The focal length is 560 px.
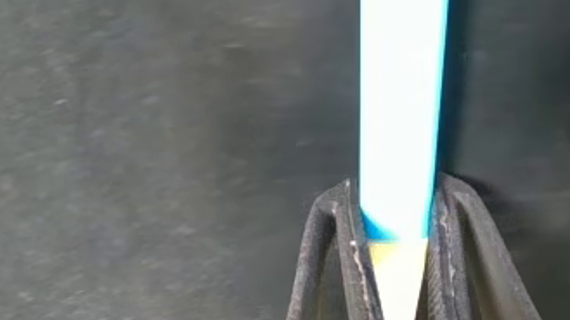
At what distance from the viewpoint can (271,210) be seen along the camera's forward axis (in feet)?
0.409

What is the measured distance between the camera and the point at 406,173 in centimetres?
11.0

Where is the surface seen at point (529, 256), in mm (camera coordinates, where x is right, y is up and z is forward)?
(56, -22, 122)

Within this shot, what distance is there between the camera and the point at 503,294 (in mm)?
92

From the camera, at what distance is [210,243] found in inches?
5.10

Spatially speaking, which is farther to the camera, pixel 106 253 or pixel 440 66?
pixel 106 253

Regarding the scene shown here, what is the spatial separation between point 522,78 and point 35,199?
0.356ft

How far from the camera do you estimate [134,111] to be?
0.400 ft

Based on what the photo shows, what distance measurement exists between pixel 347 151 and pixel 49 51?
6.3 centimetres

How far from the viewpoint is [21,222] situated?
13.4cm

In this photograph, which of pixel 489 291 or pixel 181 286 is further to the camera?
pixel 181 286

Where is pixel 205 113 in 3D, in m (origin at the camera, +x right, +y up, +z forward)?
(-0.016, 0.009, 0.120)

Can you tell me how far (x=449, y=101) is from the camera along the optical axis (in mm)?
113

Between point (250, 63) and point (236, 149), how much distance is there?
0.019m

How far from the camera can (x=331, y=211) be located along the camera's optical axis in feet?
0.373

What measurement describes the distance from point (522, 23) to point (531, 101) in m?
0.016

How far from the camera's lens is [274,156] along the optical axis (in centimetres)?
12.0

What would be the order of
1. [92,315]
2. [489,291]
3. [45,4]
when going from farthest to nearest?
[92,315] > [45,4] > [489,291]

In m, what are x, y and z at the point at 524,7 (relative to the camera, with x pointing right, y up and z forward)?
(0.045, 0.029, 0.104)

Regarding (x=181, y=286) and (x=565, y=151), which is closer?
(x=565, y=151)

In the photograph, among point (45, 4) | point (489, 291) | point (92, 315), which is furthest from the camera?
point (92, 315)
